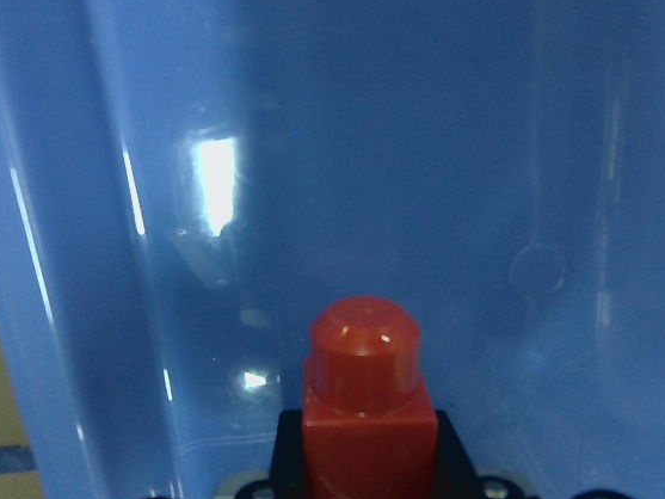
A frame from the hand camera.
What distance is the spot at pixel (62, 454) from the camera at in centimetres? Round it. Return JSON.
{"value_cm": 13}
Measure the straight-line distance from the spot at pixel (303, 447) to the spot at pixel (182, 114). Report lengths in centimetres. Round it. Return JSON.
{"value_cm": 8}
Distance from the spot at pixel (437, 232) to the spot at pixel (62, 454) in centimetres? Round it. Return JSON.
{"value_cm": 11}
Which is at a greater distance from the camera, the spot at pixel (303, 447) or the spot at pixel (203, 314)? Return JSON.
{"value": "spot at pixel (203, 314)"}
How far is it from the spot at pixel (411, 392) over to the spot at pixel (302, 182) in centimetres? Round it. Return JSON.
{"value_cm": 6}
